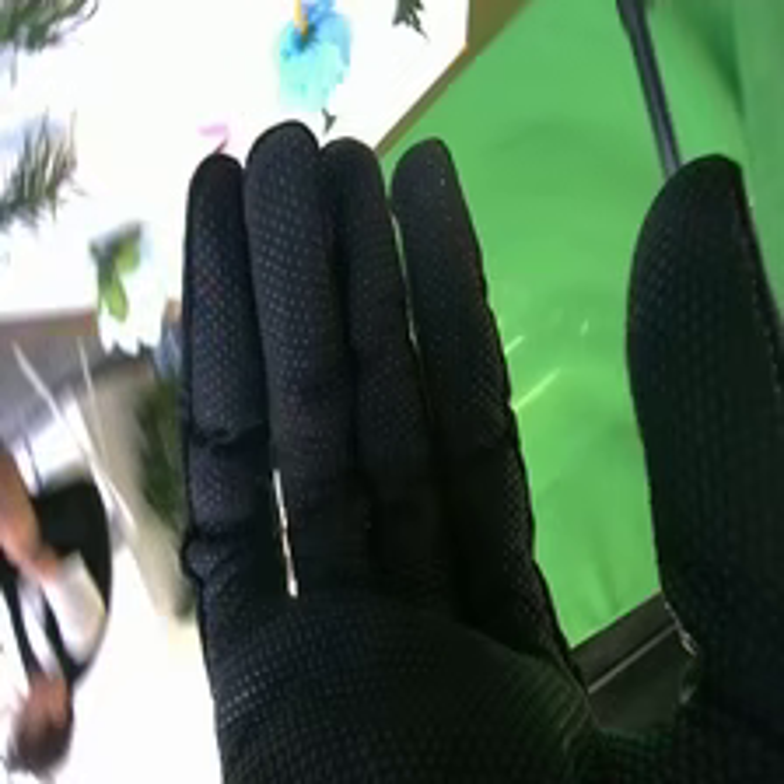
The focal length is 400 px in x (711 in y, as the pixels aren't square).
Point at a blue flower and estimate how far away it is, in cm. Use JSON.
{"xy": [313, 61], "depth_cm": 20.9}
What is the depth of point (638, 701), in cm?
220.5
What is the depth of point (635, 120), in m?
1.197
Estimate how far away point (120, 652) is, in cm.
248.2
